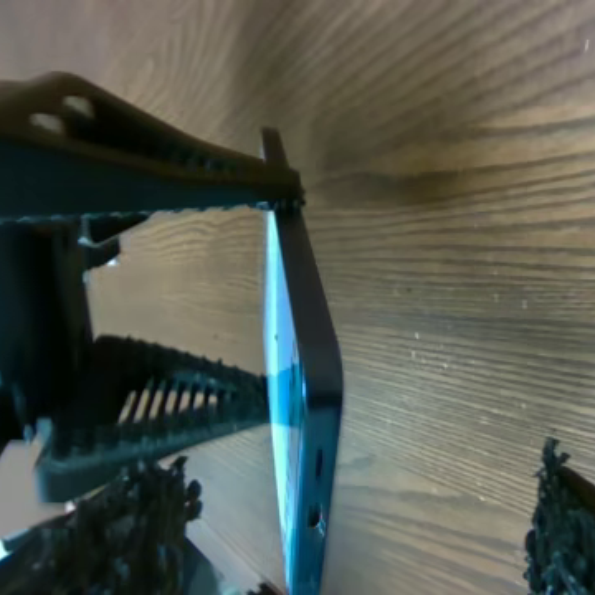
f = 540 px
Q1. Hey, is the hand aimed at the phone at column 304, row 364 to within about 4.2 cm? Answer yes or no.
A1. yes

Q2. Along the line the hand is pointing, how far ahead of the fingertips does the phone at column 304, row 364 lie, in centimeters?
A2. 1.1

